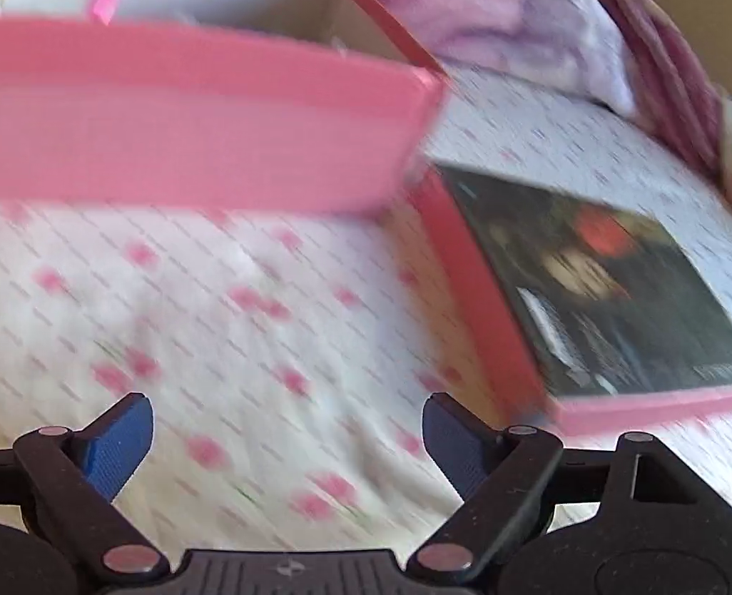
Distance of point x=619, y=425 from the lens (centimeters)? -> 26.5 centimeters
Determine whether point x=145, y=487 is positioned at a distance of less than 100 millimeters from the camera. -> no
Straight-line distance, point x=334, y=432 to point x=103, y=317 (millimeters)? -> 110 millimeters
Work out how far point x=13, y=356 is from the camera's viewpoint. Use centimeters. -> 17.8 centimeters
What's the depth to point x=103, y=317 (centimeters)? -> 20.9 centimeters
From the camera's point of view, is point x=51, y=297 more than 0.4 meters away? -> no
